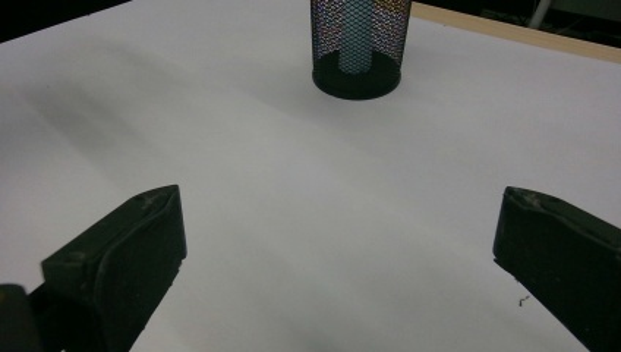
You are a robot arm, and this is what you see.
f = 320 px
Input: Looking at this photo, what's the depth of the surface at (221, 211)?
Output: Roughly 20.4 centimeters.
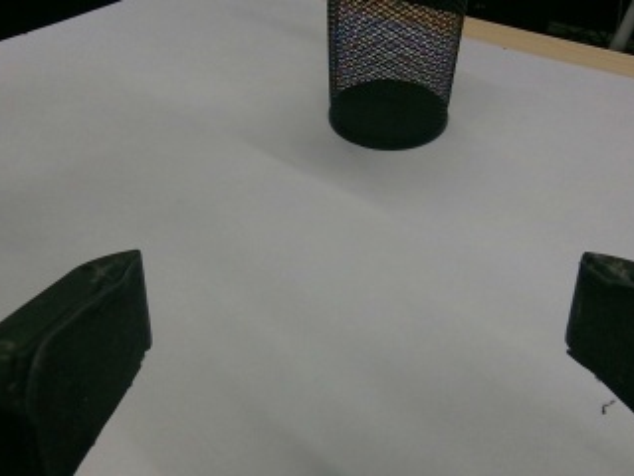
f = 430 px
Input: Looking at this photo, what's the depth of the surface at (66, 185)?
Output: Roughly 27.0 centimeters.
